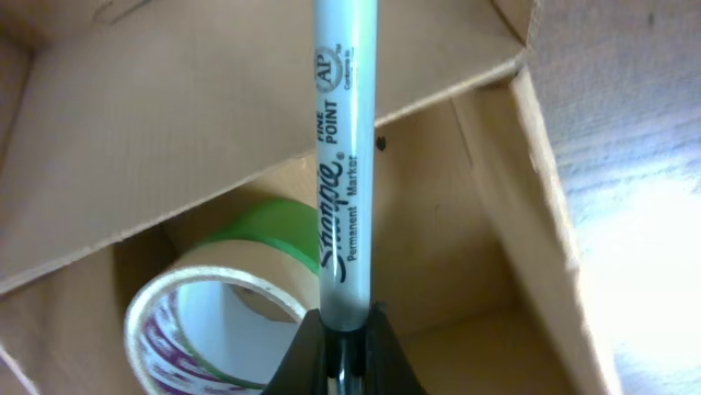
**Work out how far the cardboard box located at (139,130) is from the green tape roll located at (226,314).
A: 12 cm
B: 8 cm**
A

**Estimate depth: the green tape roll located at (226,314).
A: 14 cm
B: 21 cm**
B

